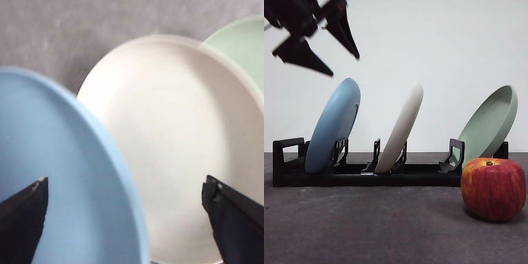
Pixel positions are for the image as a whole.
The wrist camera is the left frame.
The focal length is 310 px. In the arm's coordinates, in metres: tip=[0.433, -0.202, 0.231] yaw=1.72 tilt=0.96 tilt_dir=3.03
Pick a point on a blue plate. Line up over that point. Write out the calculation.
Blue plate: pixel (24, 164)
Spot straight below the gripper: (83, 230)
Gap right in the picture ~ -0.043 m
Gap up in the picture ~ 0.047 m
Picture right, in the arm's axes = (cos(yaw), sin(yaw)) = (cos(1.72), sin(1.72)) = (-0.149, 0.989)
Picture up, in the arm's axes = (-sin(yaw), cos(yaw)) = (-0.989, -0.149)
Move = gap right * picture right + gap up * picture up = -0.043 * (-0.149, 0.989) + 0.047 * (-0.989, -0.149) = (-0.040, -0.050) m
Goal = tip + move = (0.433, -0.202) + (-0.040, -0.050) = (0.393, -0.252) m
Length of the move = sqrt((-0.040)**2 + (-0.050)**2) = 0.064 m
Lined up to begin with (within 0.02 m)? 0.064 >= 0.02, so no
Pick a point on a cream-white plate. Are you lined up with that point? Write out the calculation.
Cream-white plate: pixel (183, 144)
Spot straight below the gripper: (83, 230)
Gap right in the picture ~ 0.091 m
Gap up in the picture ~ 0.085 m
Picture right, in the arm's axes = (cos(yaw), sin(yaw)) = (cos(1.72), sin(1.72)) = (-0.149, 0.989)
Picture up, in the arm's axes = (-sin(yaw), cos(yaw)) = (-0.989, -0.149)
Move = gap right * picture right + gap up * picture up = 0.091 * (-0.149, 0.989) + 0.085 * (-0.989, -0.149) = (-0.098, 0.077) m
Goal = tip + move = (0.433, -0.202) + (-0.098, 0.077) = (0.335, -0.125) m
Length of the move = sqrt((-0.098)**2 + 0.077**2) = 0.125 m
Lined up (within 0.02 m)? 0.125 >= 0.02, so no
